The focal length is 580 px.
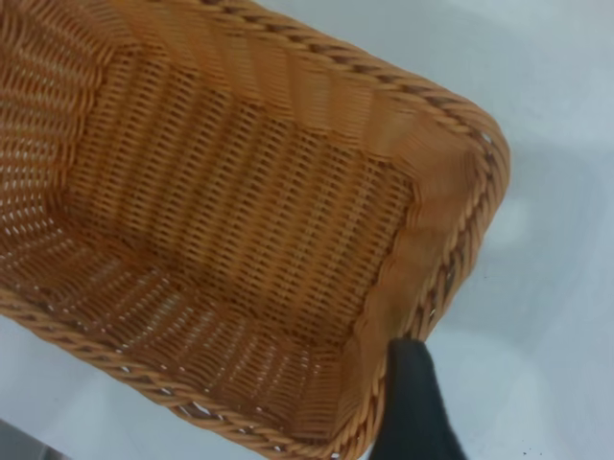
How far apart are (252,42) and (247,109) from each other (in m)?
0.07

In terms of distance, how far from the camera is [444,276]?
269mm

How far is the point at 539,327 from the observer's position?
0.35 metres

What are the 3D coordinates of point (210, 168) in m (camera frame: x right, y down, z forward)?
(-0.059, -0.043, 0.377)

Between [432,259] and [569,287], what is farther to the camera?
[569,287]

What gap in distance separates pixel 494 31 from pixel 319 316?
0.656 ft

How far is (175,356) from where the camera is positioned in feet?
1.08

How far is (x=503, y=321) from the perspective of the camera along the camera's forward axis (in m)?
0.35

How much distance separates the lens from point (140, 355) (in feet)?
1.05

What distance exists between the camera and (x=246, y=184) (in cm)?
37.3

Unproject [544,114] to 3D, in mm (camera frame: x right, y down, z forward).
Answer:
(140, -69, 341)

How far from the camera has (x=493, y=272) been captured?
13.84 inches

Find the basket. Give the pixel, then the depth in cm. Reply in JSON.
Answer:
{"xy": [422, 240], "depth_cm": 32.0}

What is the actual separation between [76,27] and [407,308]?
259 mm

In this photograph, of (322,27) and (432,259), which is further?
(322,27)

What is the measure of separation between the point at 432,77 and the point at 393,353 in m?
0.27

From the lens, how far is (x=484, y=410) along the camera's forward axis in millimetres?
357
